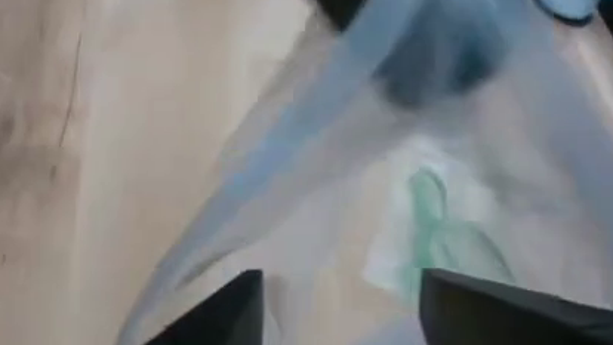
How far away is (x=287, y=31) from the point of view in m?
0.34

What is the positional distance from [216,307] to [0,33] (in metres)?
0.27

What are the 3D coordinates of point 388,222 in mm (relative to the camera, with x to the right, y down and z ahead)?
(48, 30, 281)

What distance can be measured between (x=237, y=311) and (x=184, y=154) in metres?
0.20

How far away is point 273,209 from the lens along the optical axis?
0.27m

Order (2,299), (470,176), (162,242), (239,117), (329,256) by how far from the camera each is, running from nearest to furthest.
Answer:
(2,299) → (162,242) → (329,256) → (239,117) → (470,176)

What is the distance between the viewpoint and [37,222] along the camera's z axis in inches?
8.81

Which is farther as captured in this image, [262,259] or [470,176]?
[470,176]

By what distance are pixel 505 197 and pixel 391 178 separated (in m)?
0.08

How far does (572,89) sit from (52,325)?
0.41 m

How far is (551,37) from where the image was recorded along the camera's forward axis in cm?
44.1

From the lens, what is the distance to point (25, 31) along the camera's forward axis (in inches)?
11.09

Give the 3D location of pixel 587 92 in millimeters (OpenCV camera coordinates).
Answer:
(235, -66, 411)

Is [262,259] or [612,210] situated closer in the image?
[262,259]

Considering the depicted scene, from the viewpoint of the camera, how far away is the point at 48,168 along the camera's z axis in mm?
240

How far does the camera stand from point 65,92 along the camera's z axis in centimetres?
26.7

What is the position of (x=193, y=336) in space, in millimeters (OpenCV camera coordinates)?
(-17, 25, 72)

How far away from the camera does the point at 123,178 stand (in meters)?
0.25

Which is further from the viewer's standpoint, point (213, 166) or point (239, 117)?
point (239, 117)

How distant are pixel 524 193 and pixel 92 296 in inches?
10.87

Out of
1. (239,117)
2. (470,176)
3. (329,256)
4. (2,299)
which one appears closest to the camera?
(2,299)

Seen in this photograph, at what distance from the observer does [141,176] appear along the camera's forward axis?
0.827 ft

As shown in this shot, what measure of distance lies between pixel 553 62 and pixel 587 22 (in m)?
0.09
